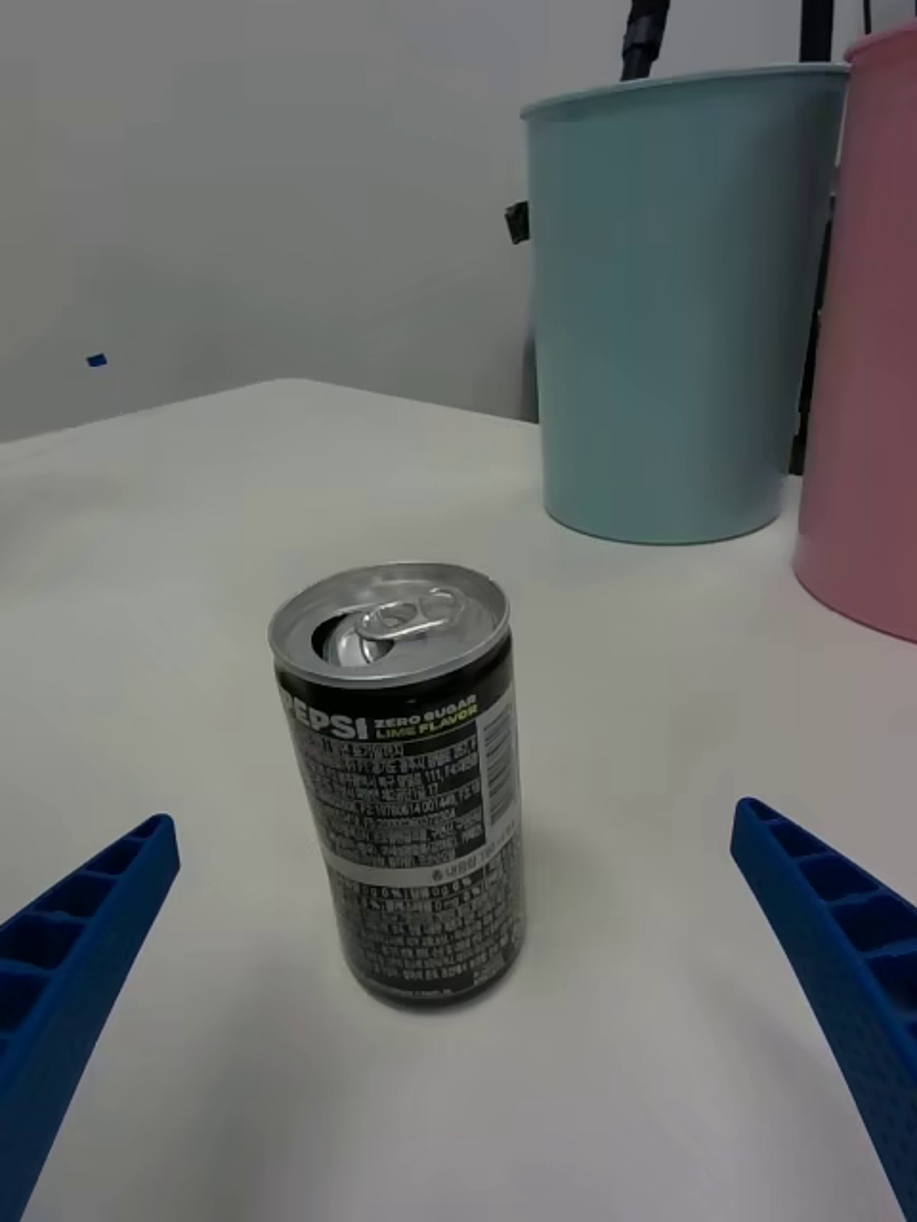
* **est. length of the can at pixel <405, 783>:** 11 cm
* **the can at pixel <405, 783> grip opening:** 5 cm
* **the light blue bin at pixel <679, 306> z-depth:** 36 cm
* **sensor-to-can at pixel <405, 783> distance:** 15 cm
